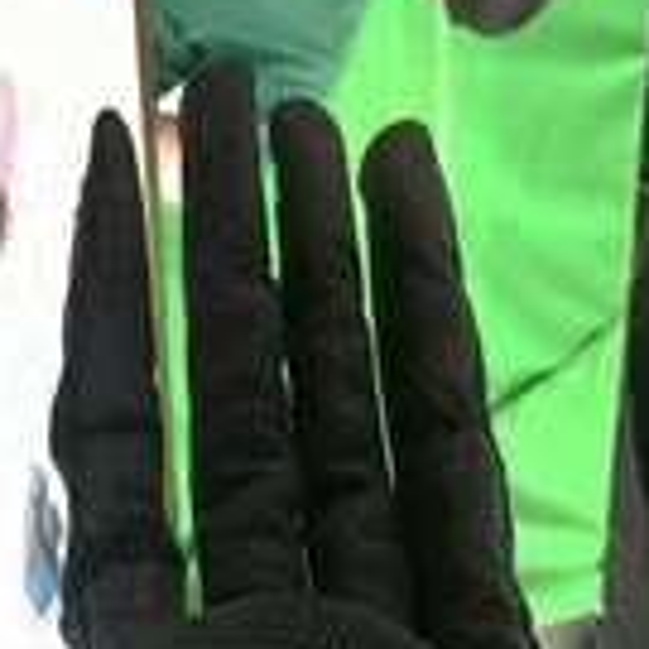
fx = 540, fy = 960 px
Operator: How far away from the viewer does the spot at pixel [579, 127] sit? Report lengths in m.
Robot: It's about 1.37 m away.
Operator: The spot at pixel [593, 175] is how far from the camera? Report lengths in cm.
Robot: It's about 138 cm away.
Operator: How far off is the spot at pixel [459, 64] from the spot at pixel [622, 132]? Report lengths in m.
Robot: Just about 0.41 m.
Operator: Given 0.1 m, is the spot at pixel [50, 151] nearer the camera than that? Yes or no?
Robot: no
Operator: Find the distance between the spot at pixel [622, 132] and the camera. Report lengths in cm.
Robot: About 138 cm from the camera.
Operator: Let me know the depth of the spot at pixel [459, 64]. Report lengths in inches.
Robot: Around 53 in.
